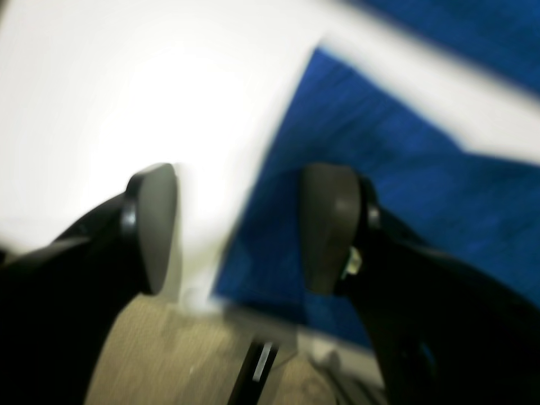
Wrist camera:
Length of the straight line joining the surface at (445,90) and the surface at (513,37), in millimeters? Approx. 38mm
So how far is the surface at (202,108) from the surface at (493,68), in millimeters? Approx. 121mm
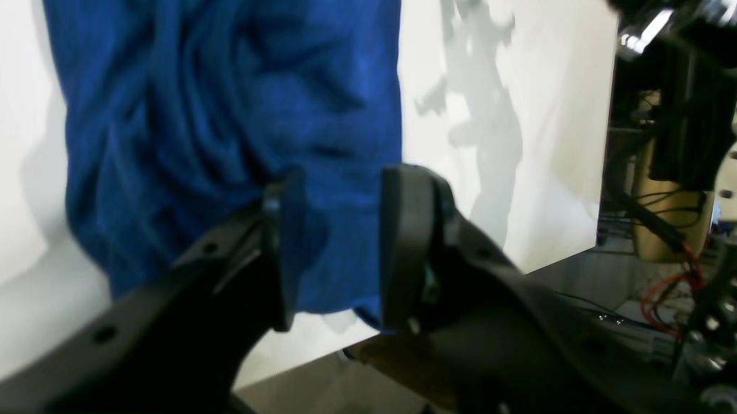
Length of the straight line joining the surface at (38,2) and the surface at (476,203), in millimeters? Approx. 307mm
So how far is the surface at (212,141) from the surface at (104,66), in millimeters? Approx. 43mm
